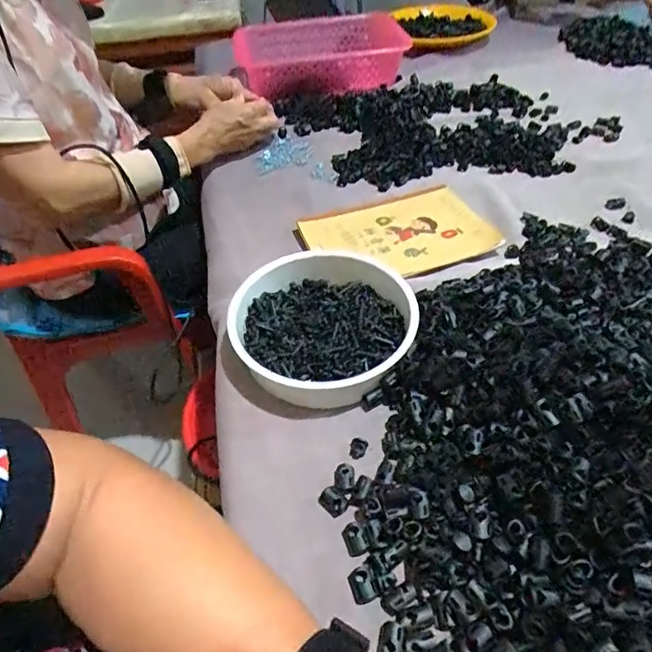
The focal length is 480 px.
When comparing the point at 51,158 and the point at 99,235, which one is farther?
the point at 99,235

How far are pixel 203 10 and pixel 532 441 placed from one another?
1.37m

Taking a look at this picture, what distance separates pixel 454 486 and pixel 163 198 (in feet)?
2.02

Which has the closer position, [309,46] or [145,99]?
[145,99]

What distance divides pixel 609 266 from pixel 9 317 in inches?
31.51

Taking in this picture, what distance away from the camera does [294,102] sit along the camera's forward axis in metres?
0.79

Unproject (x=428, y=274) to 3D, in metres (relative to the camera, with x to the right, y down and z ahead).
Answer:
(0.112, -0.057, 0.528)

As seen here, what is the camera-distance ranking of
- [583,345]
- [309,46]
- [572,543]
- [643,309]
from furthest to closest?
[309,46] > [643,309] > [583,345] > [572,543]

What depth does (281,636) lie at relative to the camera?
0.22 meters

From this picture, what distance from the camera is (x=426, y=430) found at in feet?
1.20

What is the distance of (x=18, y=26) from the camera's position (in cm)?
53.7

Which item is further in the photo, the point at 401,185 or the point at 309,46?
the point at 309,46

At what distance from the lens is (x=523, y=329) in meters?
0.39

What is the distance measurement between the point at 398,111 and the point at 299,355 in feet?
1.62

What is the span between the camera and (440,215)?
0.59 metres

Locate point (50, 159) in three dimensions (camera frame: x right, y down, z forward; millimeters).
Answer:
(-317, -191, 553)

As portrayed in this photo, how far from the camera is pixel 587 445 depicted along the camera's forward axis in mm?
314

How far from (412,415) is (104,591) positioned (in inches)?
9.19

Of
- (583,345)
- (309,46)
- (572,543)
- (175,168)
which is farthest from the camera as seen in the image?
(309,46)

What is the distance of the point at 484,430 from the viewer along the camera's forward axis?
0.35 m

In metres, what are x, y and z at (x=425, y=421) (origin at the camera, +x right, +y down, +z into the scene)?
(0.076, 0.073, 0.367)

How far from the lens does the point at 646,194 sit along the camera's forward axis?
60.8 centimetres

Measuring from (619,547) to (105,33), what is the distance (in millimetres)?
1556
